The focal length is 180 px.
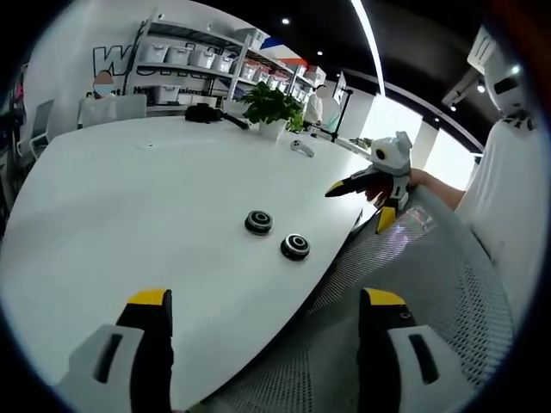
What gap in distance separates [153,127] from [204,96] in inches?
84.05

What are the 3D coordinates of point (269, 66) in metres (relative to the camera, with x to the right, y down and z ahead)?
(-0.056, -2.925, 2.886)

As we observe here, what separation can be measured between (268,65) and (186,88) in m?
1.76

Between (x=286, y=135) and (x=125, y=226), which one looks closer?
(x=125, y=226)

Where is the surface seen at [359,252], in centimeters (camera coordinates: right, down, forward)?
(15.9, 7.8, 29.8)

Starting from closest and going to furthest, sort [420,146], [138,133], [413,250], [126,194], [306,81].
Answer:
[413,250] < [126,194] < [138,133] < [306,81] < [420,146]

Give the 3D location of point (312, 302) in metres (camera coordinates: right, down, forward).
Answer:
(0.058, 0.131, 0.230)

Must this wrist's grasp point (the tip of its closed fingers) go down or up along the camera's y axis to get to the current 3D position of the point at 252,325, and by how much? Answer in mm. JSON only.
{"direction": "down", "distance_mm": 64}

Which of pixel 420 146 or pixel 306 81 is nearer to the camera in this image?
pixel 306 81

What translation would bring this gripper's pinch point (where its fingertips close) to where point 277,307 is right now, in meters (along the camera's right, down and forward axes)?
(0.003, 0.055, 0.074)

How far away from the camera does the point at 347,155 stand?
140.6 centimetres

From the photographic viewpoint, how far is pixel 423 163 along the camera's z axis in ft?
12.80

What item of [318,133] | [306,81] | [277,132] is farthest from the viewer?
[306,81]

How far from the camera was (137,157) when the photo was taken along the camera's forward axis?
1.270 ft

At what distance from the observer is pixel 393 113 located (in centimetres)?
399.2

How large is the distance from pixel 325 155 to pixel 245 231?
0.89 meters

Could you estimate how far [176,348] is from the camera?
0.11m

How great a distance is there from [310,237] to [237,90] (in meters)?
3.37

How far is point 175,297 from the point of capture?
0.16 meters

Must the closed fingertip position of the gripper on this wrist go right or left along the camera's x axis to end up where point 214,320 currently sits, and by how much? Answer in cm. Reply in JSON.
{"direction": "left", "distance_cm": 6.2}

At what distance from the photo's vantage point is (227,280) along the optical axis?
0.660 feet

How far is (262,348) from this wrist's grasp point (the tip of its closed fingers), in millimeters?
86

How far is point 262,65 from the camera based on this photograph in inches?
111.48

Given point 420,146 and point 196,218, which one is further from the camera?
point 420,146

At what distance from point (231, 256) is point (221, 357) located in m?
0.13

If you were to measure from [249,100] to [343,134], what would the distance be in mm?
5110

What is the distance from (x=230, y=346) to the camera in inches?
5.37
